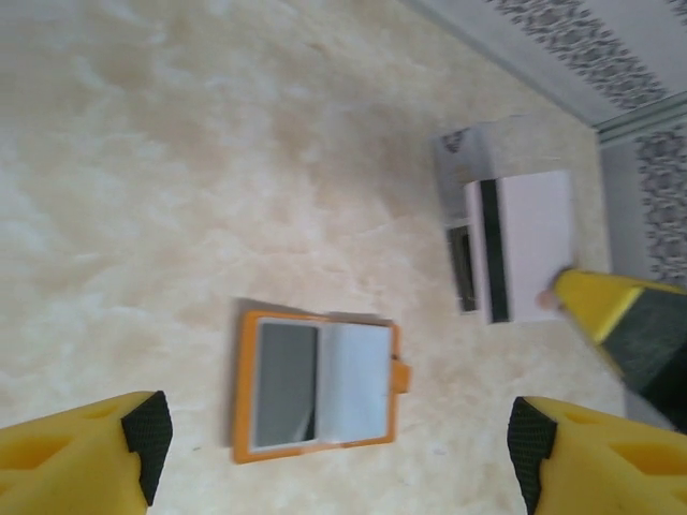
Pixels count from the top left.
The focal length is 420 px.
### How far apart are the point at [171, 196] and the thin pale dark-striped card at pixel [527, 245] in real space, point to point?
(A) 23 cm
(B) 15 cm
A

### Say how far the point at [522, 435] is from the point at [658, 472].
(A) 4 cm
(B) 2 cm
B

### How far does the thin pale dark-striped card at pixel [527, 245] lie from the point of view of this shot?
(A) 48 cm
(B) 24 cm
B

### Distance of the point at [350, 151] from the lens?
(A) 76 cm
(B) 40 cm
B

### From where the camera is, is the point at [108, 147] the more distant one compared to the point at [282, 177]?
(A) Yes
(B) No
B

### Please tell me the depth of the point at [171, 196] as seen from the camera.
(A) 120 cm
(B) 75 cm
(C) 47 cm
(D) 29 cm
D

